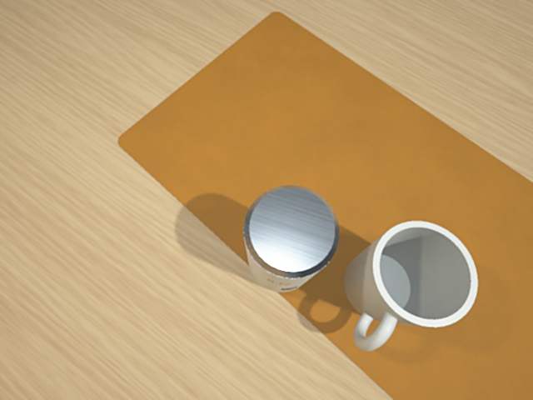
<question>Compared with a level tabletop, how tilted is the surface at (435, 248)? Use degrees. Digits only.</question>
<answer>88</answer>
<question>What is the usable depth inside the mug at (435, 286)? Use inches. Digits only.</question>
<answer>4</answer>
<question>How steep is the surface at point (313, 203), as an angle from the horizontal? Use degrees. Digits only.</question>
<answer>0</answer>
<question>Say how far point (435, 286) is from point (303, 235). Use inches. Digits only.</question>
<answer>6</answer>
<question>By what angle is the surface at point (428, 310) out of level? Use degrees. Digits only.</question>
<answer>88</answer>
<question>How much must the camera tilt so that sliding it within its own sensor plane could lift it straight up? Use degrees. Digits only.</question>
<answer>70</answer>
